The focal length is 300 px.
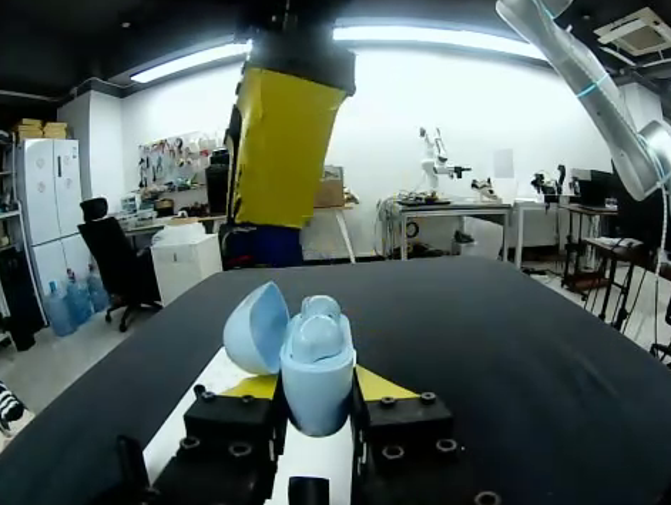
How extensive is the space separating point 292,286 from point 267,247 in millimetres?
2280

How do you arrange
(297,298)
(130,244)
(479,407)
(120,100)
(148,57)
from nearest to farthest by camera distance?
(479,407)
(297,298)
(130,244)
(148,57)
(120,100)

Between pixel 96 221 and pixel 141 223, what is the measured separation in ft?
3.781

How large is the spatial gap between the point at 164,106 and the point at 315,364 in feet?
12.983

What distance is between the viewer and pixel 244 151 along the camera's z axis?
2.64 inches

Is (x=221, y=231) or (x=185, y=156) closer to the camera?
(x=221, y=231)

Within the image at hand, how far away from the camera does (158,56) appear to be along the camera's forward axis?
2.398 m

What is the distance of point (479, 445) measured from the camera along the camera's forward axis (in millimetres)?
174

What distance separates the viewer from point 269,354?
3.62 inches

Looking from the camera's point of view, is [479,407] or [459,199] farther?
[459,199]

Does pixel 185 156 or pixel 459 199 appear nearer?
pixel 459 199

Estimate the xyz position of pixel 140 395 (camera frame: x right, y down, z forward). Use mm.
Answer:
(-202, 150, 240)

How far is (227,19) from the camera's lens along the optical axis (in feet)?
7.464

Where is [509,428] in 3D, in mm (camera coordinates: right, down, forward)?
(142, 141, 182)

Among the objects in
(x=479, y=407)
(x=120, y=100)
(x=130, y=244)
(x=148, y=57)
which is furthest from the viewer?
(x=120, y=100)

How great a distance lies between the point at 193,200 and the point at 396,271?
308.2cm

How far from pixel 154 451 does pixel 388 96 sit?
3.257 m

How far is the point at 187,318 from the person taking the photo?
1.423ft

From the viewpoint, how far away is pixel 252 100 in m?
0.061

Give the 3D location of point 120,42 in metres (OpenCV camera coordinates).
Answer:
(-2.458, -2.470, 2.157)

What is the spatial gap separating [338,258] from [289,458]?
2985 mm

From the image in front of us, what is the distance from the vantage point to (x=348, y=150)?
294.9 cm

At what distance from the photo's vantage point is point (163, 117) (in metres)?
2.955
